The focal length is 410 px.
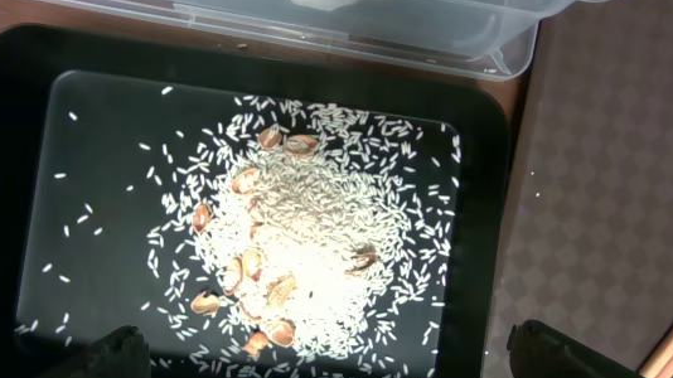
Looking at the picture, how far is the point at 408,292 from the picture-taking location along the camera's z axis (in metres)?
0.24

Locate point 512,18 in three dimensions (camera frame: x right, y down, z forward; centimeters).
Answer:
(8.1, -7.9, 19.3)

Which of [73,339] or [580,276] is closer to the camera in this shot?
[73,339]

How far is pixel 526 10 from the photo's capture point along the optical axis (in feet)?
0.60

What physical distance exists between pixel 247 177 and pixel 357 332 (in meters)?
0.11

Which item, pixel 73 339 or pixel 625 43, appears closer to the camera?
pixel 73 339

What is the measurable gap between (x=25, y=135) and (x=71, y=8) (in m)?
0.08

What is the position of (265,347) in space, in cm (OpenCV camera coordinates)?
(-4.2, 9.3, 23.6)

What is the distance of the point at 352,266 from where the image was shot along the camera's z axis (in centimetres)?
24.1

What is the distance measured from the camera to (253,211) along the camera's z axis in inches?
9.38

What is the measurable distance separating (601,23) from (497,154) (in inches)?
4.80

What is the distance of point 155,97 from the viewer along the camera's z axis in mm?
240

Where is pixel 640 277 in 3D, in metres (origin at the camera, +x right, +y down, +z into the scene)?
(0.188, 0.055, 0.255)

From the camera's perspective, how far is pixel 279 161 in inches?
9.51

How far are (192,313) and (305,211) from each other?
0.292 ft

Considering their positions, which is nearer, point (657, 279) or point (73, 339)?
point (73, 339)

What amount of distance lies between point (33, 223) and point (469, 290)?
25.6 centimetres

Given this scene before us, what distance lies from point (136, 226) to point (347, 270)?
126 mm

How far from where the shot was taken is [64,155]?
0.23 m

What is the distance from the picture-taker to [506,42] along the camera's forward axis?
0.768 ft

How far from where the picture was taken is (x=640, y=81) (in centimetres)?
26.3
